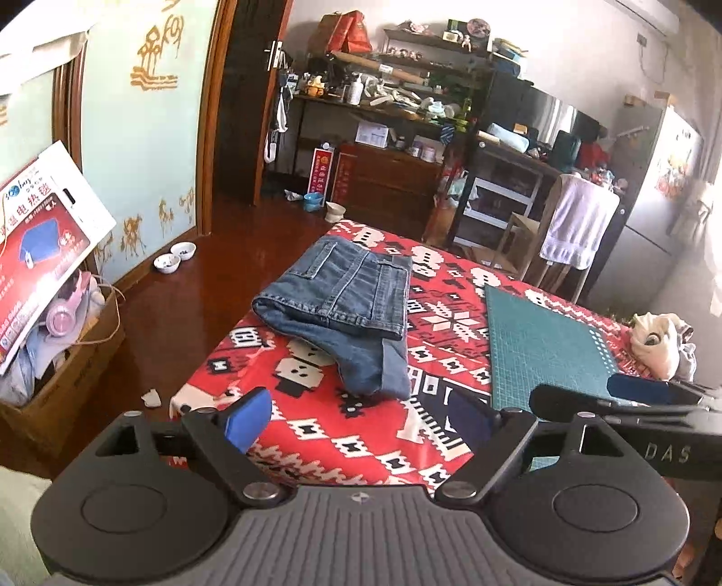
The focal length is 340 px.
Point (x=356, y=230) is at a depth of 2.2 feet.
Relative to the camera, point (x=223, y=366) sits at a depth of 1.1 feet.
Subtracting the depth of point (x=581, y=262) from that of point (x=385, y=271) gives -2.3 feet.
